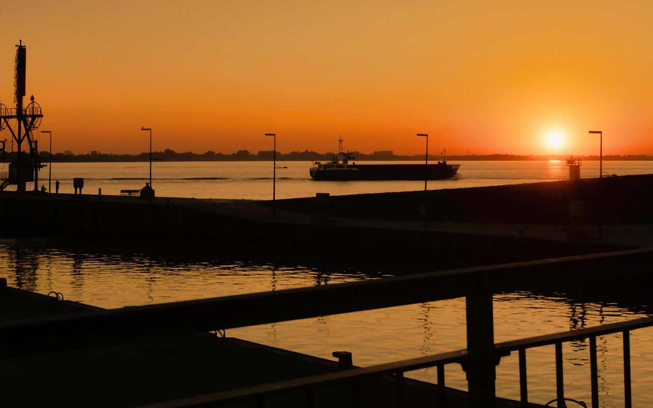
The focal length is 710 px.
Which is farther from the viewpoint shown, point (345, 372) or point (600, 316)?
point (600, 316)

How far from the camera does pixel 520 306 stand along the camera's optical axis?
31.8 metres

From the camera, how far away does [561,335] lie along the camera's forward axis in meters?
3.19

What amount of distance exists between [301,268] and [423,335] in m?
19.2

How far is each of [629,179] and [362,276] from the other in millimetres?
31413

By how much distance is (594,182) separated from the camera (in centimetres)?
6014

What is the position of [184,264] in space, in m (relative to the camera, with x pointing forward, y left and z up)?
(48.79, 9.69, -4.15)

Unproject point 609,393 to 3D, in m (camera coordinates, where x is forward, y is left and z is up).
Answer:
(19.33, -7.76, -5.18)

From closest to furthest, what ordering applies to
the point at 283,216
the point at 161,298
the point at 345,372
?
the point at 345,372
the point at 161,298
the point at 283,216

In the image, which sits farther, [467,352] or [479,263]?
[479,263]

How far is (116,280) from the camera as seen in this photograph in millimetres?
43316

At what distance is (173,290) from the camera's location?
3923 centimetres

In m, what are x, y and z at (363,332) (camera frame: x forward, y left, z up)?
(27.24, -1.42, -4.93)

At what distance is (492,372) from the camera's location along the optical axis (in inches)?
119

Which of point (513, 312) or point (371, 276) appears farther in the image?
point (371, 276)

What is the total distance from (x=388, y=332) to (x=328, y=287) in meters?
25.3

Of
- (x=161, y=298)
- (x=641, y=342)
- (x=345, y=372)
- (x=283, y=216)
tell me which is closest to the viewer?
(x=345, y=372)

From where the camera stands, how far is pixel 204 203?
234 ft

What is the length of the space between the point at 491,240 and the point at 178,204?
1354 inches

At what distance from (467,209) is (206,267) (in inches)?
851

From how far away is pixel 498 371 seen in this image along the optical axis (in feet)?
67.8

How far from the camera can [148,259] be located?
52.5m

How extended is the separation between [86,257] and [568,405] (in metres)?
44.5
